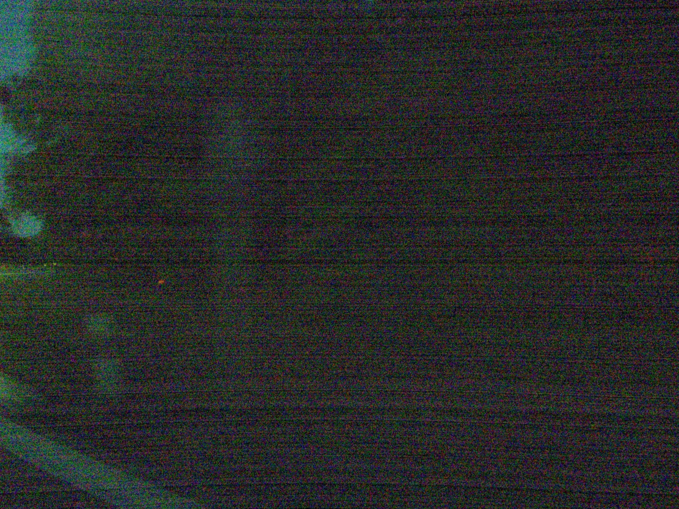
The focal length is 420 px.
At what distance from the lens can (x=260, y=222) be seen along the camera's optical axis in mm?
8524

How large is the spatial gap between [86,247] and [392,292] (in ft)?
34.1

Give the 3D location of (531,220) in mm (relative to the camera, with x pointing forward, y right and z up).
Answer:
(5789, 2582, 438)

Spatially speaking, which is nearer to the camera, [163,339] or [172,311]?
[163,339]

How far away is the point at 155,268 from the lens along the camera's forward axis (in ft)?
35.2

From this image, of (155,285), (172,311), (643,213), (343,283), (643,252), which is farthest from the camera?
(155,285)

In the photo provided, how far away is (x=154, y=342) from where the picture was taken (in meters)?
7.56

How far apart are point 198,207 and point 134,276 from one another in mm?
4745

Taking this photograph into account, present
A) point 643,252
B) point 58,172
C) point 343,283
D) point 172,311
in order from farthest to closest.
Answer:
point 58,172 > point 172,311 > point 343,283 > point 643,252

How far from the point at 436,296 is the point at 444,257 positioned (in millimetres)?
616

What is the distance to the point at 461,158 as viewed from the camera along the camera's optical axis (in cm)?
618

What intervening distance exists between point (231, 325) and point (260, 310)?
62 centimetres

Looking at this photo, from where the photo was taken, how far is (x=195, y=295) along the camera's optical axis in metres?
9.90

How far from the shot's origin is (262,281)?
8.50 meters

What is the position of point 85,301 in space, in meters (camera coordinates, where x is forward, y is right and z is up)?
(11.83, -7.43, -1.33)

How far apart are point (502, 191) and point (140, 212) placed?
938cm

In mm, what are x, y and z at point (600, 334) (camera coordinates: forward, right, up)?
(5209, 3158, -941)

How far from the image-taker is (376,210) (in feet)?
21.9

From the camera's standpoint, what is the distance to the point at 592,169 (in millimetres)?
5448

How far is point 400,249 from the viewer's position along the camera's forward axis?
672cm

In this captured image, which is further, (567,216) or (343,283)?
(343,283)

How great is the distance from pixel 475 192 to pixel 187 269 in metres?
6.68

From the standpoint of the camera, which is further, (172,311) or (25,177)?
(25,177)
